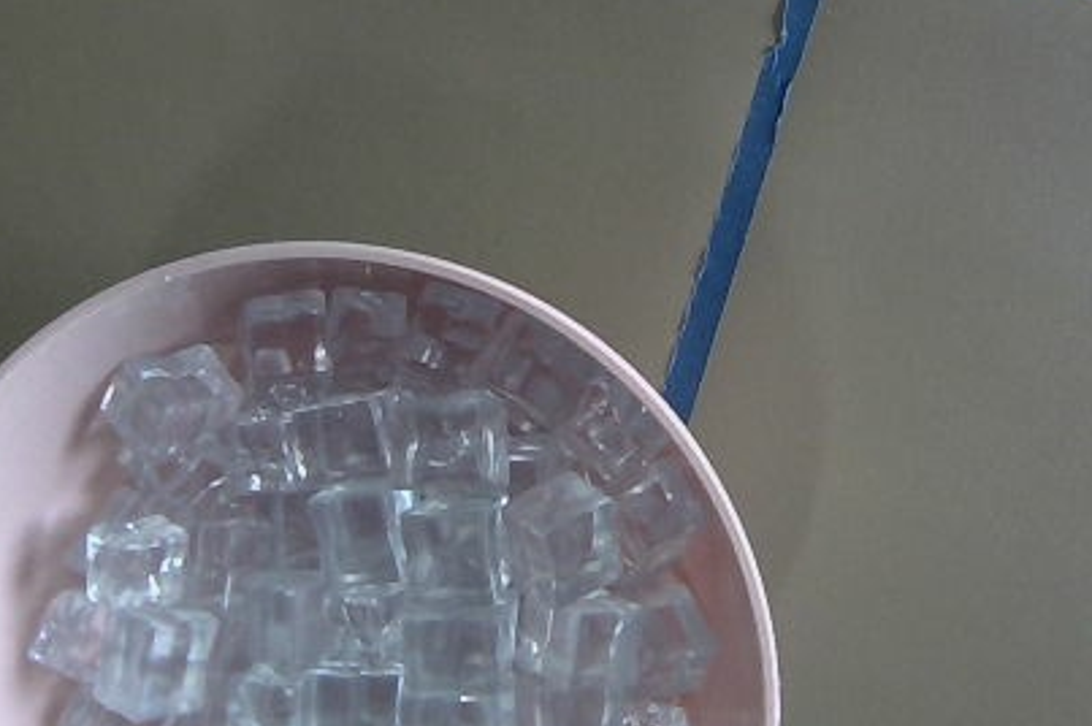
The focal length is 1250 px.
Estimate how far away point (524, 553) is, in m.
0.309
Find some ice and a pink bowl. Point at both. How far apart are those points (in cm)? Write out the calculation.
Ice: pixel (131, 553), depth ≈ 31.1 cm
Pink bowl: pixel (17, 472), depth ≈ 30.4 cm
Difference in the image plane ≈ 3.3 cm
Depth difference = 31.1 - 30.4 = 0.7 cm
Distance = √(difference in the image plane² + depth difference²) = √(3.3² + 0.7²) = 3.4 cm
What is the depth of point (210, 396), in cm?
31.7
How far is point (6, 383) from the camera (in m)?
0.276
